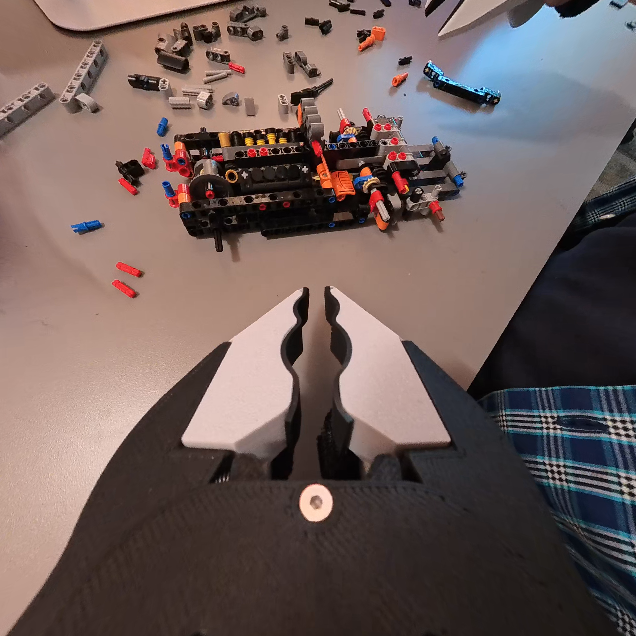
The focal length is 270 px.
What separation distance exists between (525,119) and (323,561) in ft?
1.347

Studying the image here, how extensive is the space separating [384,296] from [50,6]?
42.0 centimetres

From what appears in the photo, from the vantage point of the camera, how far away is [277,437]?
0.229 feet

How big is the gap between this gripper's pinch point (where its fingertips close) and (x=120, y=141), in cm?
21.1

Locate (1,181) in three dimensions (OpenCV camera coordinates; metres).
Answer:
(-0.223, -0.096, 0.188)

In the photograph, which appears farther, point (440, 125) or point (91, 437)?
point (440, 125)

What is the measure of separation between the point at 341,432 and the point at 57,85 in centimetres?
35.7

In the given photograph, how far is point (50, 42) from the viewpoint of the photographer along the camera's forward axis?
0.801ft

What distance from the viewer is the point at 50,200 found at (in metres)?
0.187

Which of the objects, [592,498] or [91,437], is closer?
[592,498]

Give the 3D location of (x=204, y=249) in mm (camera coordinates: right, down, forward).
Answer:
(-80, -48, 188)

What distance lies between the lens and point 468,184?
9.45 inches

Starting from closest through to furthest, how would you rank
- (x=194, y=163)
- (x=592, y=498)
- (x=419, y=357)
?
1. (x=419, y=357)
2. (x=592, y=498)
3. (x=194, y=163)

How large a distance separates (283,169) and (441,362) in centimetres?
16.6

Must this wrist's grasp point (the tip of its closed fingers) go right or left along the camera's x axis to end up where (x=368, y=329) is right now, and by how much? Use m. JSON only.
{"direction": "right", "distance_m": 0.019}

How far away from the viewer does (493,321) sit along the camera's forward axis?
193 millimetres

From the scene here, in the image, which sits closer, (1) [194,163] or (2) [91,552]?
(2) [91,552]

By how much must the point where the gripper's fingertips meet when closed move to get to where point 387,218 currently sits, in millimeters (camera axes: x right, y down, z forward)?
(47, -53, 31)

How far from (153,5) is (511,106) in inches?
15.36

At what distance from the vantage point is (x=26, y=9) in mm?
256

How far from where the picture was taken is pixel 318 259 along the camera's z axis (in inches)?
7.70

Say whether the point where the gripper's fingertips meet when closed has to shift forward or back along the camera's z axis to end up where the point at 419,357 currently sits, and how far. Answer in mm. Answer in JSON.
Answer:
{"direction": "back", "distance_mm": 64}

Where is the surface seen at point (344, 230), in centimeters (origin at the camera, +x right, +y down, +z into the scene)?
(2.0, -6.8, 20.7)

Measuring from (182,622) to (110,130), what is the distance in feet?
0.991

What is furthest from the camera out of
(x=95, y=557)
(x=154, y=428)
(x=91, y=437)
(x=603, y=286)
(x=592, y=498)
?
(x=603, y=286)

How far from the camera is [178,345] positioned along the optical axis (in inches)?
6.41

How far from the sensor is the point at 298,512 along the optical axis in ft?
0.158
